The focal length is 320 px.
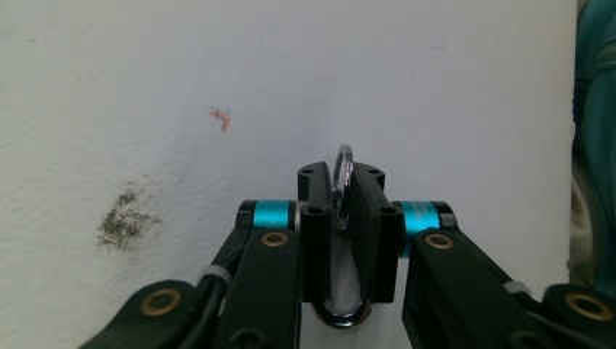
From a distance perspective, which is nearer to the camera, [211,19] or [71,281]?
[71,281]

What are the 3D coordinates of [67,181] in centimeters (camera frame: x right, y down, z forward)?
(-9.6, 0.3, 12.5)

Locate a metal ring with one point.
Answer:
[343,181]

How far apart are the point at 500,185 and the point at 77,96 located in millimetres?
181

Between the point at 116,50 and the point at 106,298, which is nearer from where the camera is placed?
the point at 106,298

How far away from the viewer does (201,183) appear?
0.126m

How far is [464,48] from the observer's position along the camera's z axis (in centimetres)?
14.5

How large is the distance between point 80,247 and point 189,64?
86mm

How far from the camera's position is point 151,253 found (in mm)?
118

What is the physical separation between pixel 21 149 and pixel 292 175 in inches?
4.37

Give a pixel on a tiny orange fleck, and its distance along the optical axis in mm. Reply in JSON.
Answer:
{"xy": [221, 118], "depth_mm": 133}

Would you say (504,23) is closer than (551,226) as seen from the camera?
No

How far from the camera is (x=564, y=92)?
139 mm

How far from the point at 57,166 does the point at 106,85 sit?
0.039m

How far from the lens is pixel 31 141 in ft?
0.419

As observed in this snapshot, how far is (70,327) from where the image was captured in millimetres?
111

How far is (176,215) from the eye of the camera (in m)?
0.122

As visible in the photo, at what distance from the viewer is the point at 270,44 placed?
143 mm

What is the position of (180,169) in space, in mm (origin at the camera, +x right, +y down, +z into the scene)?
(-51, -2, 127)

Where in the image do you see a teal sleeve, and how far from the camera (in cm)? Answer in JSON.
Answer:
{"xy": [596, 131], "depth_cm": 24.0}
